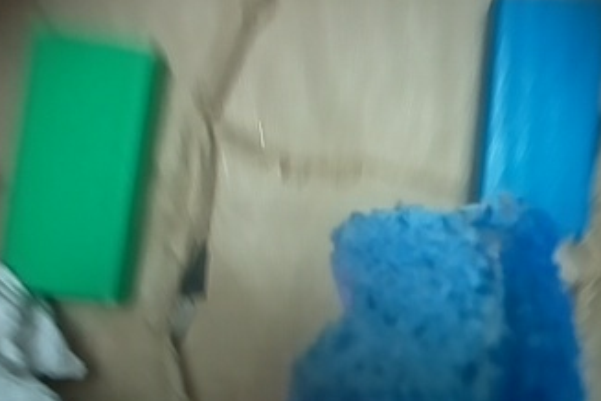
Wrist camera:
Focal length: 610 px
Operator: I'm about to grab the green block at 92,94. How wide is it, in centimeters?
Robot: Around 2.9 cm.
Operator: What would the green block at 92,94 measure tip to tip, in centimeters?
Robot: Around 6.0 cm.
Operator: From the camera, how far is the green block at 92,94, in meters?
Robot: Around 0.137 m.
